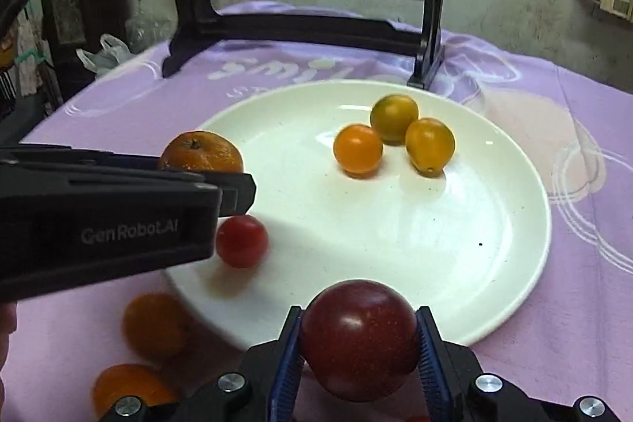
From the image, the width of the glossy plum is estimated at 0.036 m.
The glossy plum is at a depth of 0.095 m.
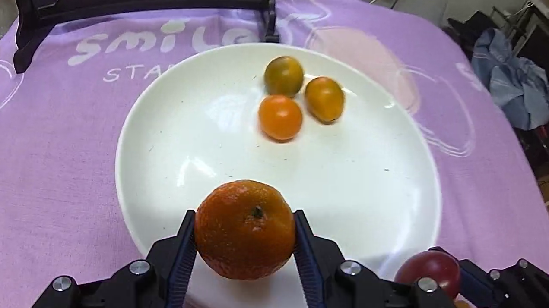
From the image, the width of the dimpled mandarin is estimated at 0.042 m.
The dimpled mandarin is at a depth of 0.100 m.
